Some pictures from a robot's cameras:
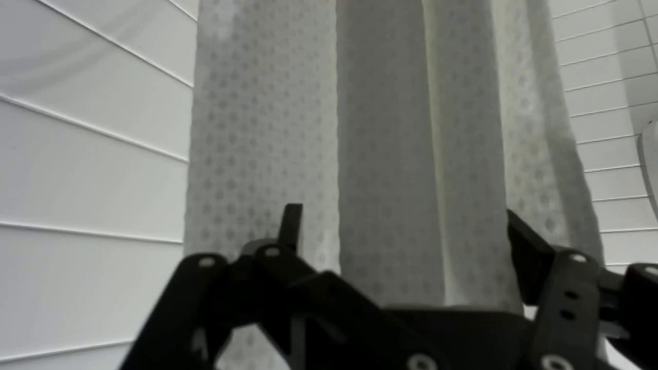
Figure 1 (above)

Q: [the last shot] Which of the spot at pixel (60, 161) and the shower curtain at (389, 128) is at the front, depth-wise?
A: the shower curtain at (389, 128)
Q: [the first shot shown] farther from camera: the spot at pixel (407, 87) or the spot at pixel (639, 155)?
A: the spot at pixel (639, 155)
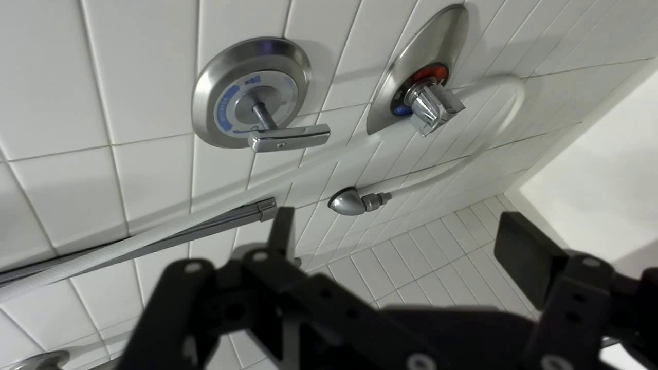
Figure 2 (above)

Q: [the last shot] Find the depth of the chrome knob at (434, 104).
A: 49.3 centimeters
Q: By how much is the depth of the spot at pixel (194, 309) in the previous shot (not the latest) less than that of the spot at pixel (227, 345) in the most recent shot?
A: 74.4 centimeters
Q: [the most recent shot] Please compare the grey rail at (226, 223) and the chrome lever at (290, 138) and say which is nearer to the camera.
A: the chrome lever
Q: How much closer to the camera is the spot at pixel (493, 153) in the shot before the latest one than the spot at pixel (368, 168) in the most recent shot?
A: 50.7 centimeters
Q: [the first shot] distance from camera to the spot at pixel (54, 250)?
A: 28.2 centimeters
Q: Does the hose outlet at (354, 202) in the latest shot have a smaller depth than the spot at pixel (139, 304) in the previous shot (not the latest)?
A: no
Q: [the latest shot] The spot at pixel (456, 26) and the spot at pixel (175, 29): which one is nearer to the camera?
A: the spot at pixel (175, 29)
